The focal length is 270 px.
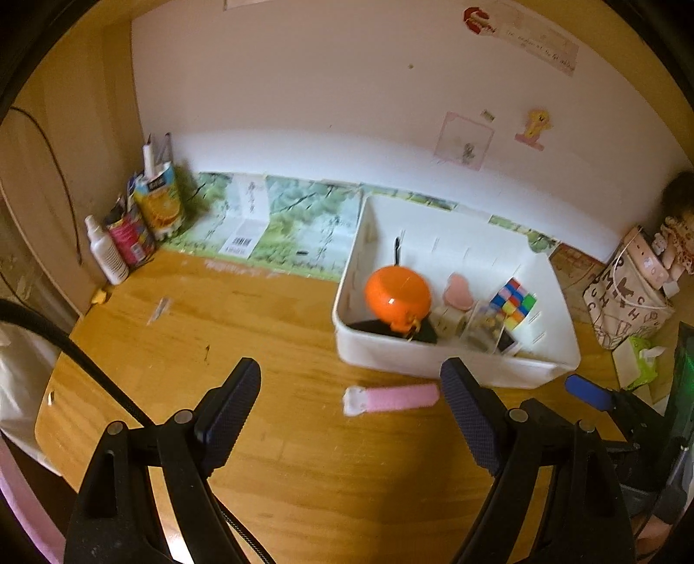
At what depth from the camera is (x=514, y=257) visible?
398mm

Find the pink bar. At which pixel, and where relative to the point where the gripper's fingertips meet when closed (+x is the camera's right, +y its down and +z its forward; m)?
(390, 398), offset (0.044, 0.077, 0.125)

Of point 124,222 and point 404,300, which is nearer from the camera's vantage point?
point 404,300

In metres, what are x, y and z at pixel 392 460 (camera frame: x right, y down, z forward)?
(0.046, 0.176, 0.233)

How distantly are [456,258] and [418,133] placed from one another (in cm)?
21.9

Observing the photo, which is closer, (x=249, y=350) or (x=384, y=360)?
(x=384, y=360)

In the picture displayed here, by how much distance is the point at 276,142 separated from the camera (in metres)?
0.34

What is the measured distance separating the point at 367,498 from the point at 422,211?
38.2 cm

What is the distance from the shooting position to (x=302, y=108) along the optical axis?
29.3 centimetres

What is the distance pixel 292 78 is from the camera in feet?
0.85

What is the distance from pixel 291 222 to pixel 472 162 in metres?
0.31

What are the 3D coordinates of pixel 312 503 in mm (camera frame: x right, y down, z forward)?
(-35, 208, 197)

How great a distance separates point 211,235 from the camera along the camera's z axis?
419 millimetres

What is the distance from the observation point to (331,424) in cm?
25.4

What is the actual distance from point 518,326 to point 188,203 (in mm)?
632

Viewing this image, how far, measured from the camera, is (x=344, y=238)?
434 millimetres

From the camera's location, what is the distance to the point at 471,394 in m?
0.08
